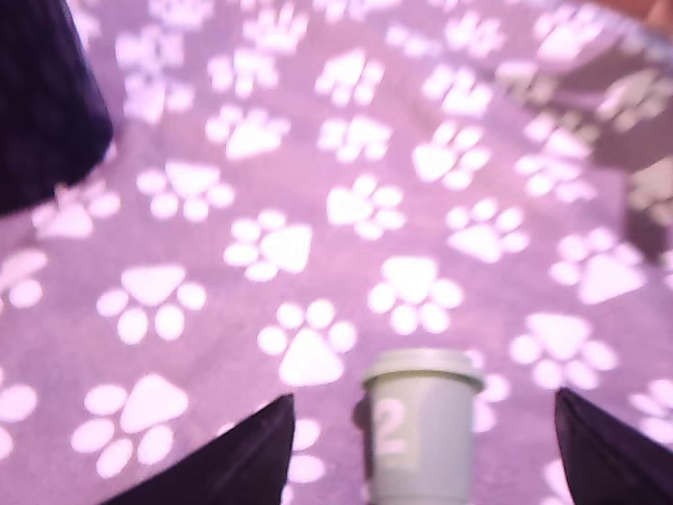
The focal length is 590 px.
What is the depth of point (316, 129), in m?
0.205
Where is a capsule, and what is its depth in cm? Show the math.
Pixel: (421, 455)
Opposite edges: (372, 431), (472, 435)
Apparent size = sqrt((472 - 372)^2 + (435 - 431)^2) = 100 px
Real size ≈ 2.4 cm
Depth = focal length * real size / apparent size = 590 * 2.4 / 100 = 14.2 cm
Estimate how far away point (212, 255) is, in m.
0.176
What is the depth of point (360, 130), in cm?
20.7
